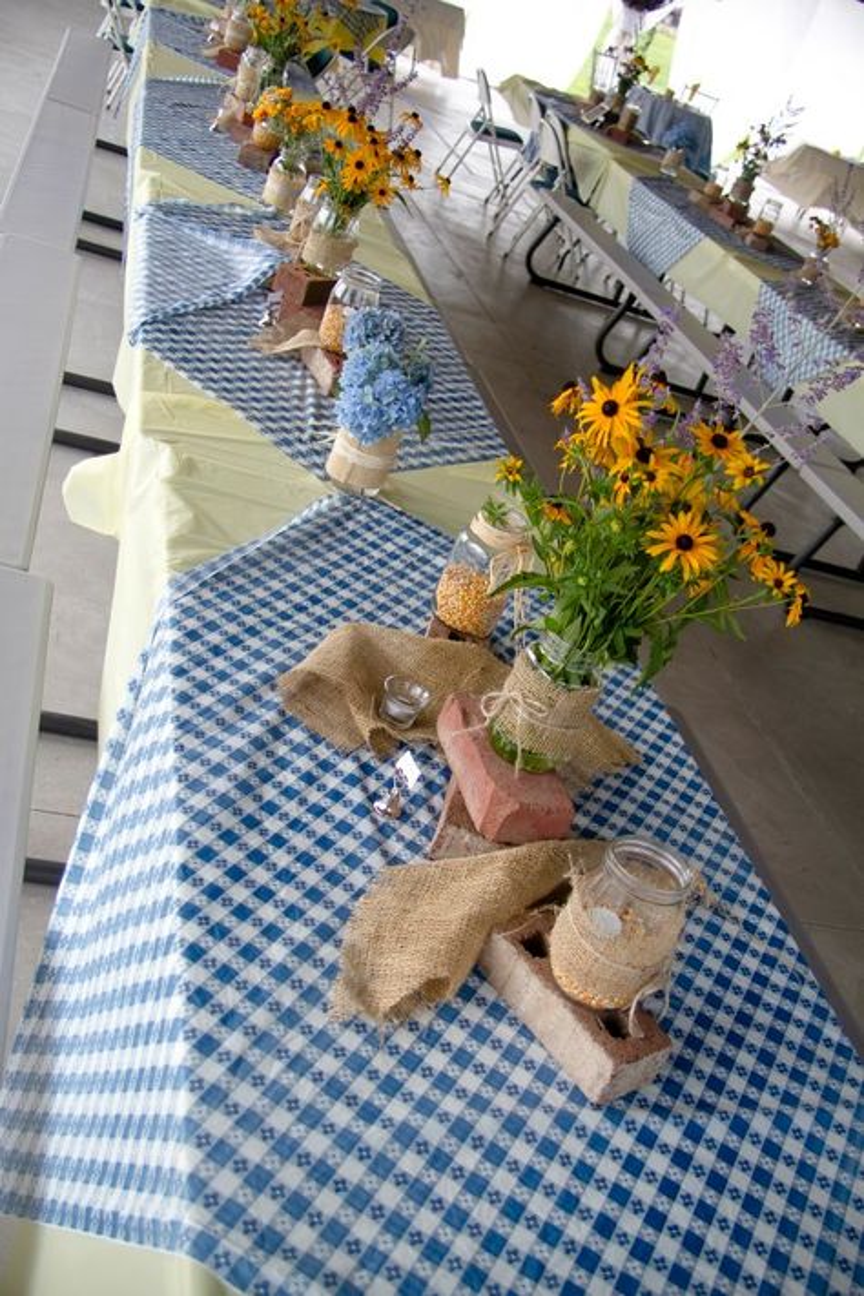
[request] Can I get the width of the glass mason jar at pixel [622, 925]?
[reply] Somewhere near 0.08 meters.
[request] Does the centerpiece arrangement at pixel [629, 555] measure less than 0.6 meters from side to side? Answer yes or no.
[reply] yes
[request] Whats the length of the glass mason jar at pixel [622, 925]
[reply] 0.13 meters.
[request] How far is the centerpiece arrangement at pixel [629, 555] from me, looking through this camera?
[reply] About 1.23 meters.
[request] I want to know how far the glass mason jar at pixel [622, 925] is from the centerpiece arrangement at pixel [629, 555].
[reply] I get 0.28 meters.
